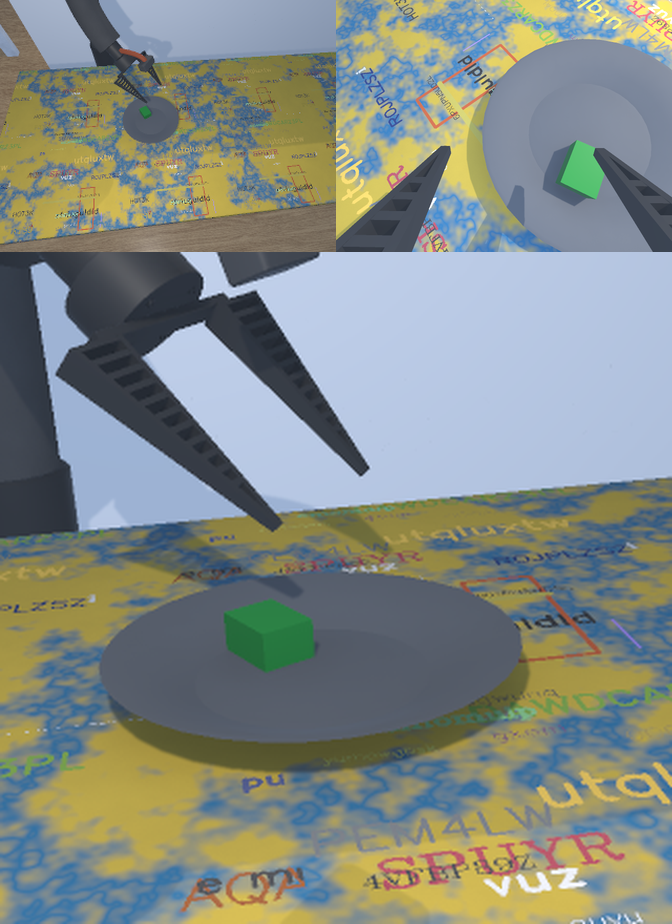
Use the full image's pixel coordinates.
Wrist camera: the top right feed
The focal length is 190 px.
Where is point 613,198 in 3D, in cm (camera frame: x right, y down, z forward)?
(9.0, 5.9, 15.3)

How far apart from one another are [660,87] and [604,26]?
0.093m

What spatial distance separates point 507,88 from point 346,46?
0.207 m

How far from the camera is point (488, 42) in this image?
21.6cm

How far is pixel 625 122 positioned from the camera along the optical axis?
6.82 inches

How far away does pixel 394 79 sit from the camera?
0.678ft

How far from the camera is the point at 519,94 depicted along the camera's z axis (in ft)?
0.587

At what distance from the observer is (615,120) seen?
17.4cm

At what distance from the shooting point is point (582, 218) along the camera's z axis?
0.144 m

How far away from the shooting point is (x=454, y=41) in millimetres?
219

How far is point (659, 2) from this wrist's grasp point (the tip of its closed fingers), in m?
0.262

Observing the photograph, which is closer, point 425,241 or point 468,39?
point 425,241

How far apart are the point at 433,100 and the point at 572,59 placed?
147mm

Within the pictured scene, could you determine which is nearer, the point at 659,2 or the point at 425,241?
the point at 425,241

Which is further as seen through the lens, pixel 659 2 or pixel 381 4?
pixel 381 4

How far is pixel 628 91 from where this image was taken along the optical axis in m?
0.180

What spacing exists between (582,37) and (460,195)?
210 mm

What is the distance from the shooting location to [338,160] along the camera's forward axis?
0.181 m

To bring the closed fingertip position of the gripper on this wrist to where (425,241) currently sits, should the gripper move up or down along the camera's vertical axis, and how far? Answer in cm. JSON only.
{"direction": "down", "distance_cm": 8.1}

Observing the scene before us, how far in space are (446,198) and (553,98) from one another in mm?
136

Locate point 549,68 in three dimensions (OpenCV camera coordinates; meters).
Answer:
(0.044, -0.056, 0.186)

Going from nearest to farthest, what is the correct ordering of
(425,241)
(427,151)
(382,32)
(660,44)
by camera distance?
(425,241) → (427,151) → (660,44) → (382,32)

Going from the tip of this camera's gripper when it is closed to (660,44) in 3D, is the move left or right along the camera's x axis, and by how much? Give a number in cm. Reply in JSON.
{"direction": "right", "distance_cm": 15.9}

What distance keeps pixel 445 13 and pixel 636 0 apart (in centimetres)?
23.0

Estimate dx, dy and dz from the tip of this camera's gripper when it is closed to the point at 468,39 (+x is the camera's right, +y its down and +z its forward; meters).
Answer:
(-0.051, -0.114, 0.113)

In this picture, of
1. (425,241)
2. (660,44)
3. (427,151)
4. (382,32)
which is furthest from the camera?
(382,32)

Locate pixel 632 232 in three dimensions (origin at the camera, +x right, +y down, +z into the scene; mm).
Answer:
(93, 77, 137)
